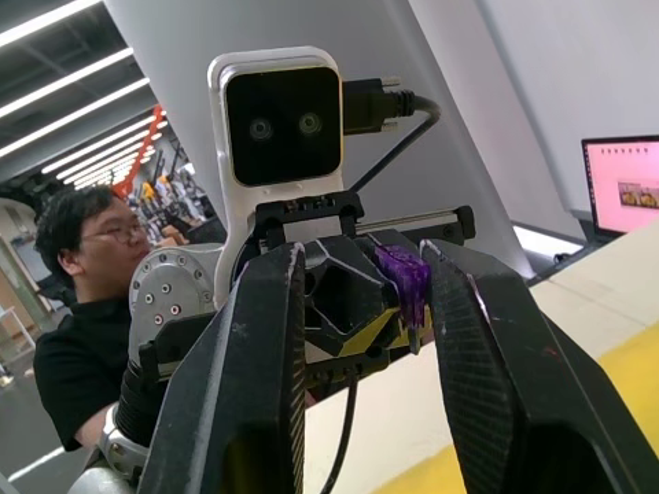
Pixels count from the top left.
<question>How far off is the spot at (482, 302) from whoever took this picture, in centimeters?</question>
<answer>Approximately 7.3 cm.</answer>
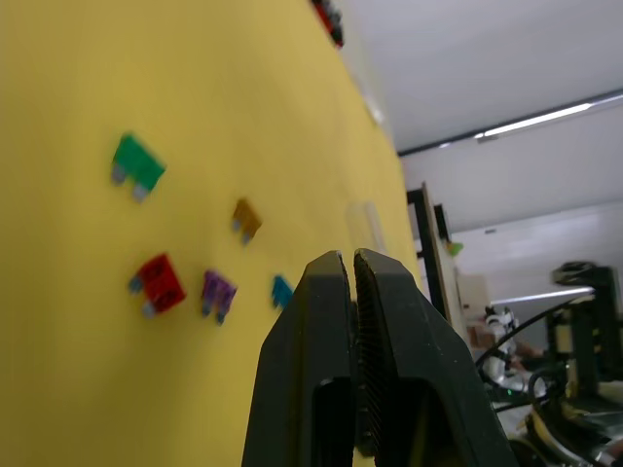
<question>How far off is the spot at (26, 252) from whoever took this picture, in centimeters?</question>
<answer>Approximately 10.5 cm.</answer>
